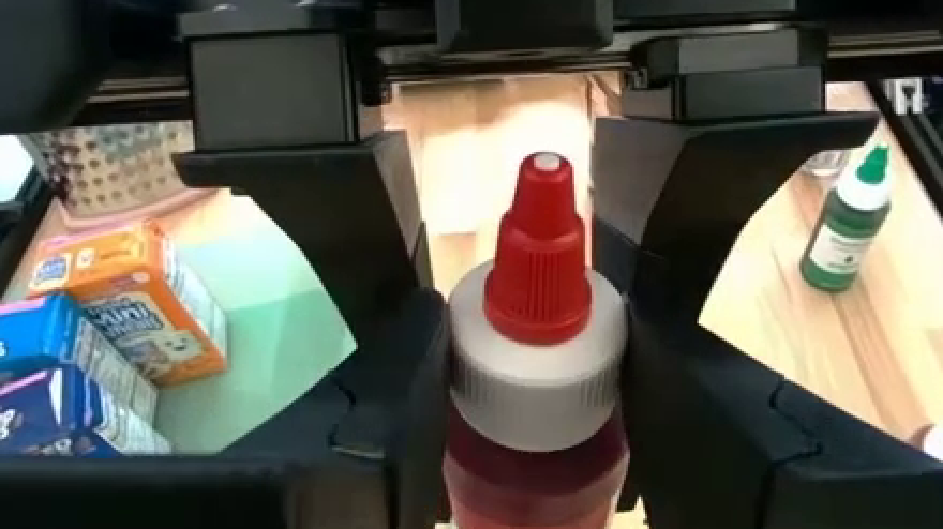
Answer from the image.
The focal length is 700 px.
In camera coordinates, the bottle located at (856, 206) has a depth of 0.40 meters.
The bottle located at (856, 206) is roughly 0.03 meters across.
